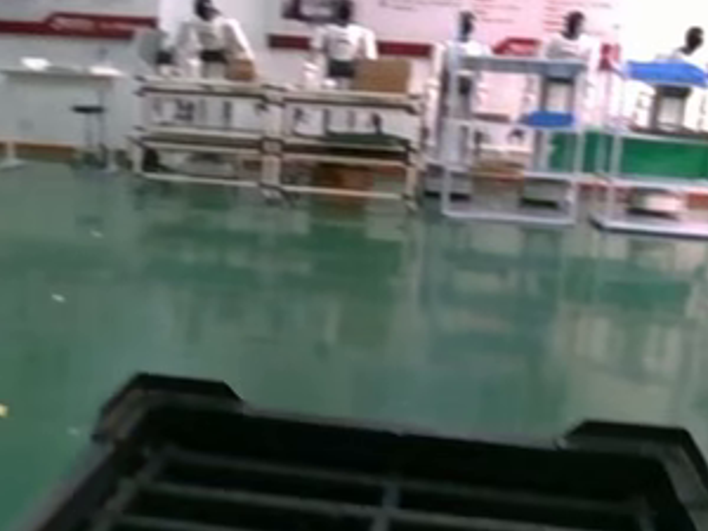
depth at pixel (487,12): 622.0 centimeters
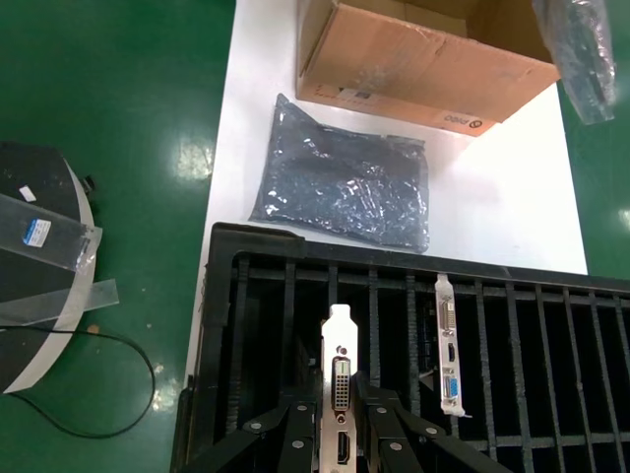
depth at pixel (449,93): 51.1 centimeters
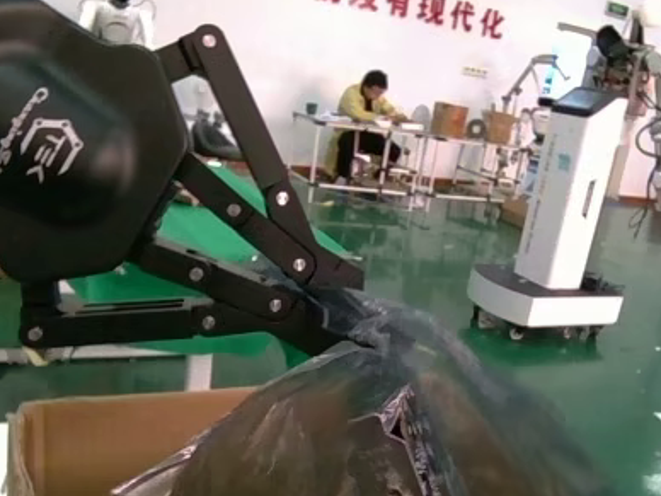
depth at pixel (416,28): 649.5 centimeters
